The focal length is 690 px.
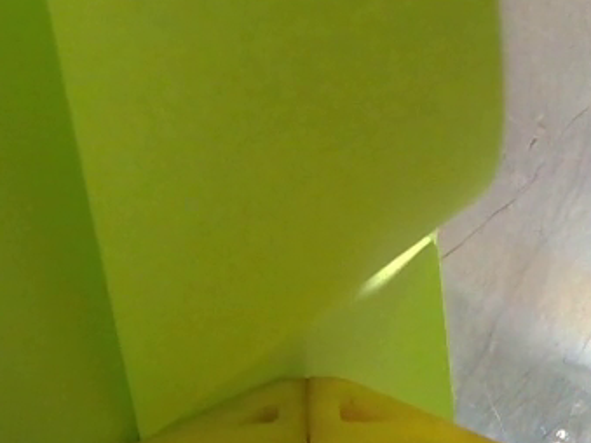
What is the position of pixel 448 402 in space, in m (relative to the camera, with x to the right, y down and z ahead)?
(0.028, 0.033, 0.130)

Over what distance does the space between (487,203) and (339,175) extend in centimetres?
4.1

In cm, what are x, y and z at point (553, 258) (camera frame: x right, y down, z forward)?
(5.5, 0.8, 14.6)

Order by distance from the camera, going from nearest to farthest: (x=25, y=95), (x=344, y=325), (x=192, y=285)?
(x=25, y=95)
(x=192, y=285)
(x=344, y=325)

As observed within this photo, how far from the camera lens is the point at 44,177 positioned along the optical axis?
5.9 cm

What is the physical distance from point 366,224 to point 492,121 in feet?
0.103

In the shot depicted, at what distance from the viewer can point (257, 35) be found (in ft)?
0.229

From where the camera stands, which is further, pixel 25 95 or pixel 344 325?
pixel 344 325

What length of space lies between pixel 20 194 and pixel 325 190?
0.128 feet

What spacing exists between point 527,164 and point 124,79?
8.4 centimetres

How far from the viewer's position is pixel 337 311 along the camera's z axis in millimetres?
96

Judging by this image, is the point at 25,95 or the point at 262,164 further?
the point at 262,164

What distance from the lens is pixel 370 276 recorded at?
9.9 cm

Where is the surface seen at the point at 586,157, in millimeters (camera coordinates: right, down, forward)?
(61, -13, 142)

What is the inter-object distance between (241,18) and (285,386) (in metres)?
0.047

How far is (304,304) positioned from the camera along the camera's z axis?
0.296 ft

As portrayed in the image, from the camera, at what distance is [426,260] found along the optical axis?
109mm

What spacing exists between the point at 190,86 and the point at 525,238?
0.288ft

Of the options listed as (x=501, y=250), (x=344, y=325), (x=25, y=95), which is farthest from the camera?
(x=501, y=250)

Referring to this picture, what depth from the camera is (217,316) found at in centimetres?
8.0

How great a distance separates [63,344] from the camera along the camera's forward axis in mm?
66

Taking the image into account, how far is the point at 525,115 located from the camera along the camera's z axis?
117mm

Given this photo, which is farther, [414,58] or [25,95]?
[414,58]
